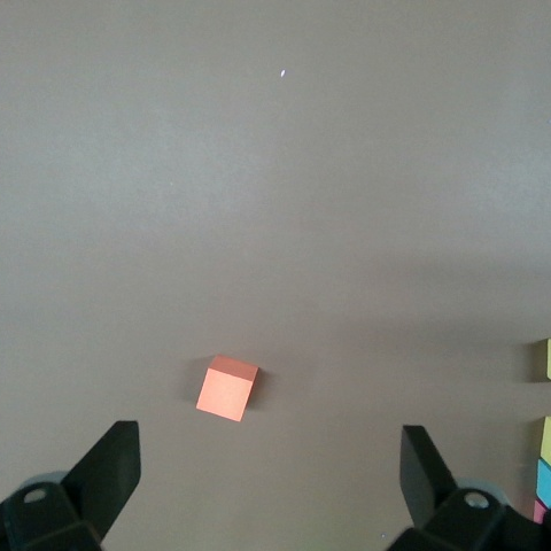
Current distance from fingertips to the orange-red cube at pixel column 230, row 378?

Approx. 43.2 centimeters.

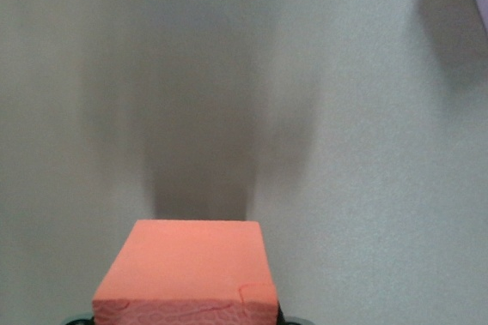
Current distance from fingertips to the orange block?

Approx. 6.2 centimeters.

